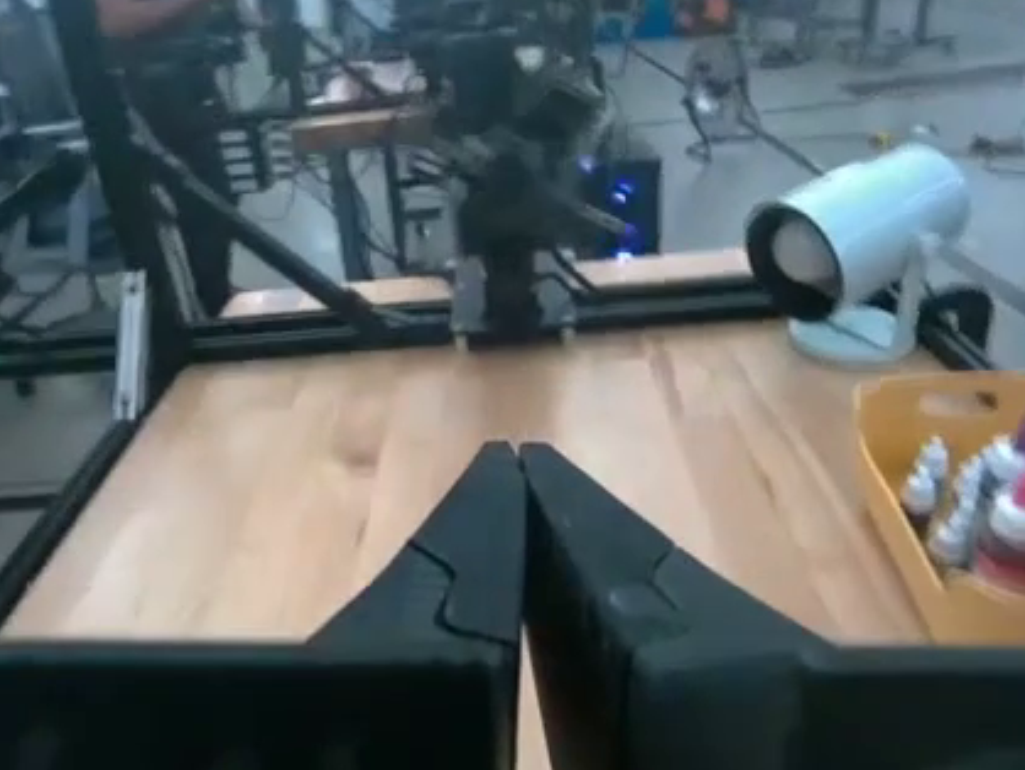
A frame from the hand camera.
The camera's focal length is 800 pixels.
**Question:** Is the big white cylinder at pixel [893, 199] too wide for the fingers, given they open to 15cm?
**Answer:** no

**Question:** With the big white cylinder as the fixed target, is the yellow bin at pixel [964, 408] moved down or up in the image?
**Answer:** up

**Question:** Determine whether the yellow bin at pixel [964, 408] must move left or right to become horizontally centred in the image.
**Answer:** left

